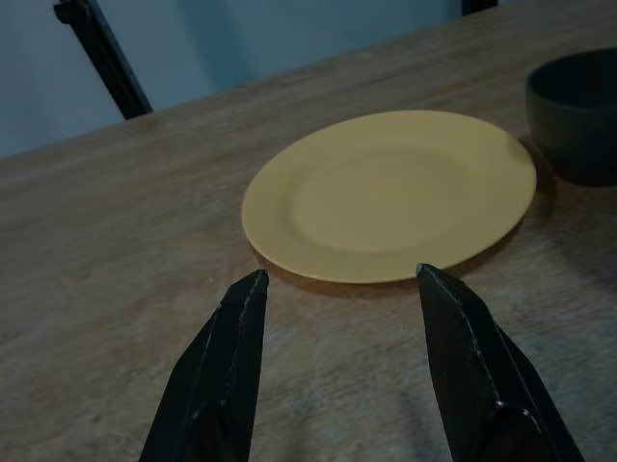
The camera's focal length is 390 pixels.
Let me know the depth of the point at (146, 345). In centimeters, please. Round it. 23 cm
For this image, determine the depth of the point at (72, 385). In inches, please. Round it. 9 in
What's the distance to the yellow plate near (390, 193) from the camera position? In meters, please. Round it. 0.29 m
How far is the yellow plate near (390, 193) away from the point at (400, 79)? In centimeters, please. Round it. 22 cm
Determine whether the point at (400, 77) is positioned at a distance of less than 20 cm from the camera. no
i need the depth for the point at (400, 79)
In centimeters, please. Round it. 45 cm
